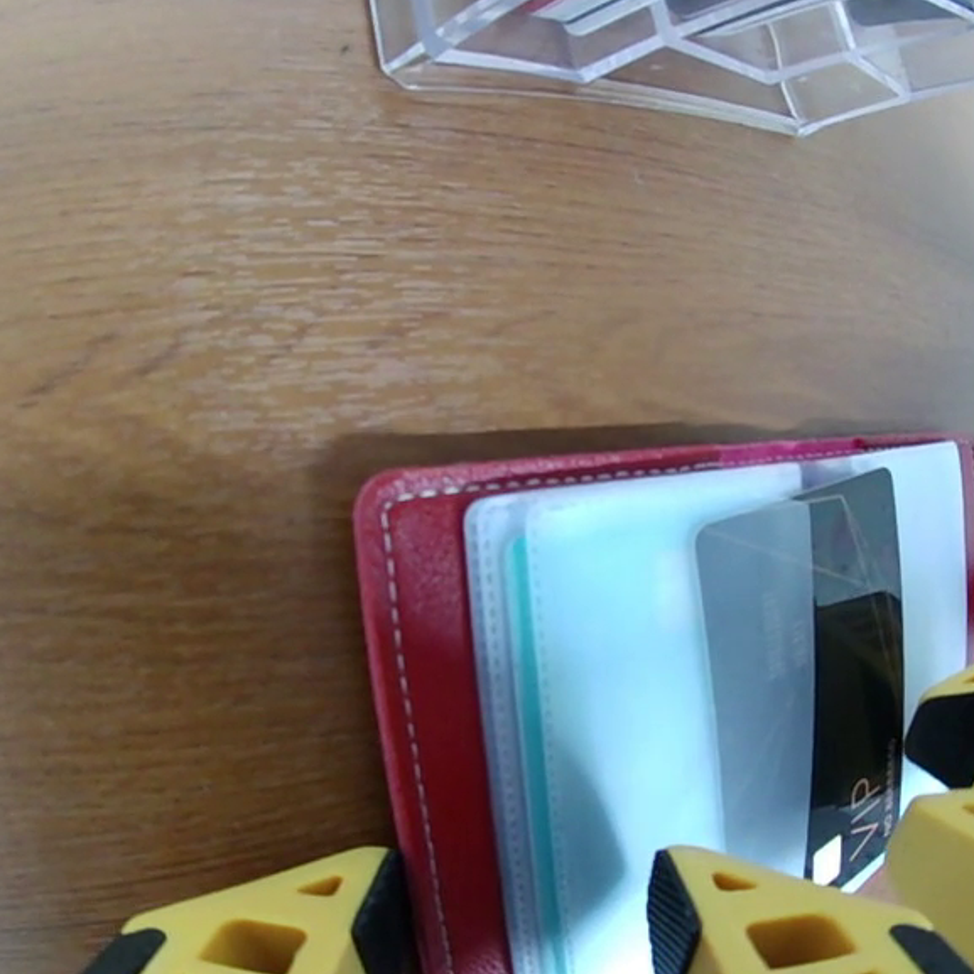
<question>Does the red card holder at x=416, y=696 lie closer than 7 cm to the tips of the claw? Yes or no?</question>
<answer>yes</answer>
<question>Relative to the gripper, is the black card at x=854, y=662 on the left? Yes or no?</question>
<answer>no</answer>
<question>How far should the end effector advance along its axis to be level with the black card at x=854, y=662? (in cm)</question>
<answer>Still 3.4 cm.</answer>
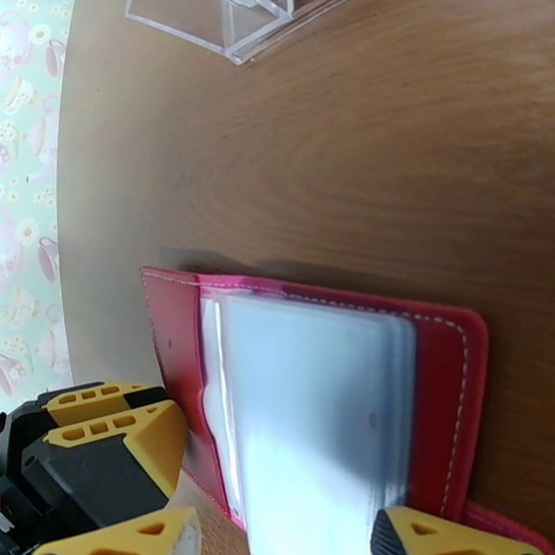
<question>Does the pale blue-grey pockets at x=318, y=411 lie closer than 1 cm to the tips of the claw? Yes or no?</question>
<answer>no</answer>
